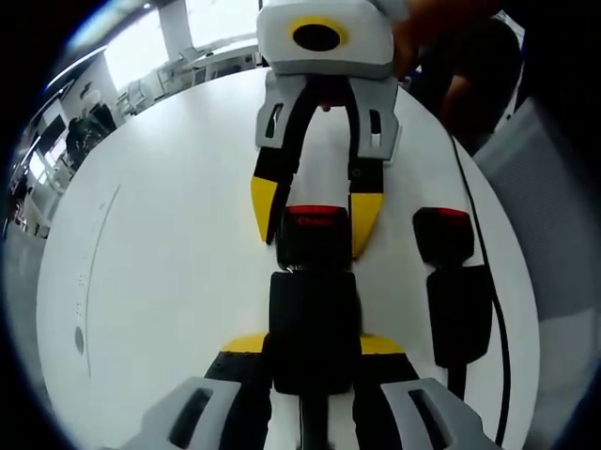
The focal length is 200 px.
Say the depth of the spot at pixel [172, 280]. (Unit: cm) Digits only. 14
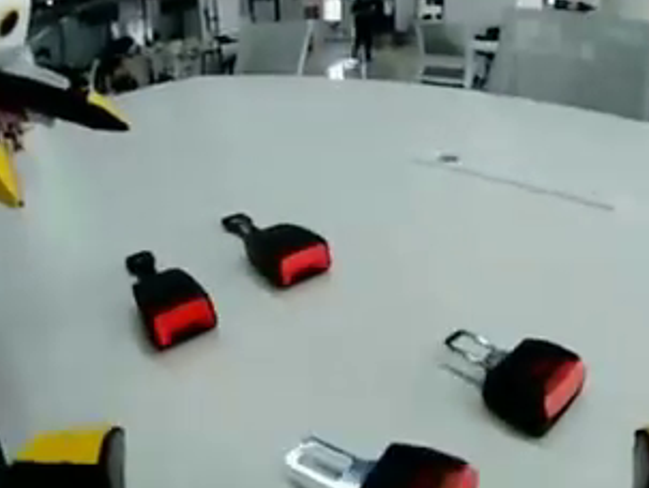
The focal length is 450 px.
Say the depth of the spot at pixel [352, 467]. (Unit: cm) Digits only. 20
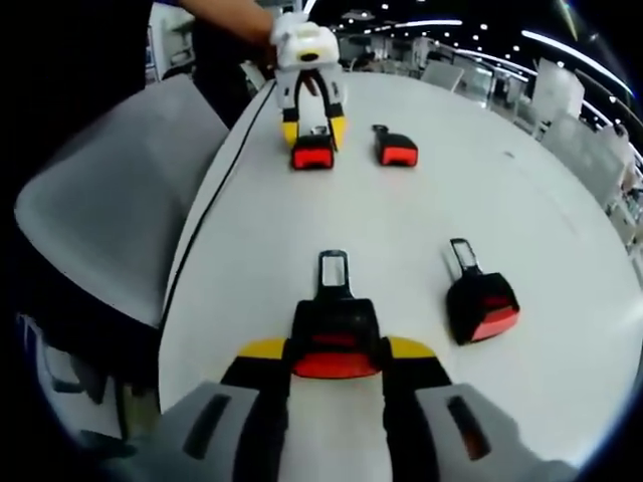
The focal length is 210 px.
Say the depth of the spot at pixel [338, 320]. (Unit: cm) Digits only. 11
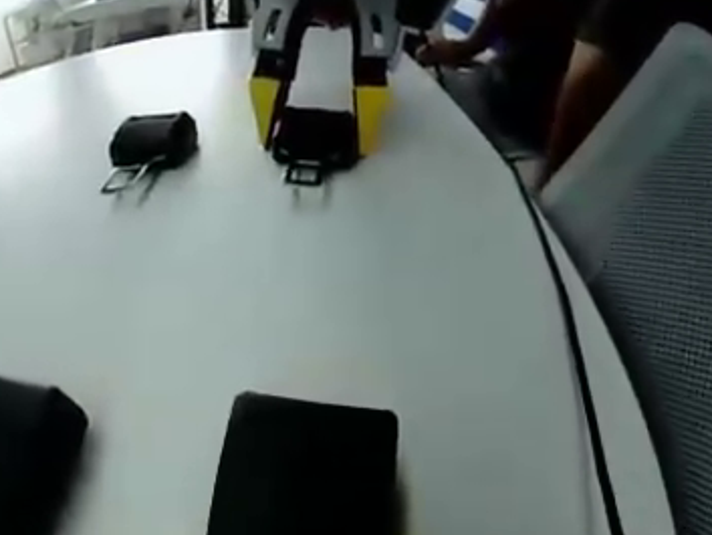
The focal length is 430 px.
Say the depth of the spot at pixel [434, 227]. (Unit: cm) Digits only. 23
